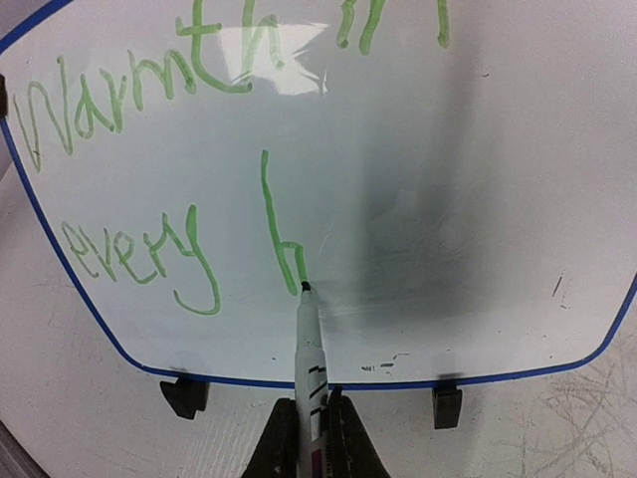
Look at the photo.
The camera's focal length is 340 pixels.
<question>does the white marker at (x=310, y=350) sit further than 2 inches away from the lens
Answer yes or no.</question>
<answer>Yes.</answer>
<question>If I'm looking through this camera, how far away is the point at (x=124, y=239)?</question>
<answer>141 millimetres.</answer>
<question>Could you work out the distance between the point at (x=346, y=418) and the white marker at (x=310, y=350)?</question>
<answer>32 millimetres.</answer>
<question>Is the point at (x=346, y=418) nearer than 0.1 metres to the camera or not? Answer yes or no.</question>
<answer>Yes.</answer>
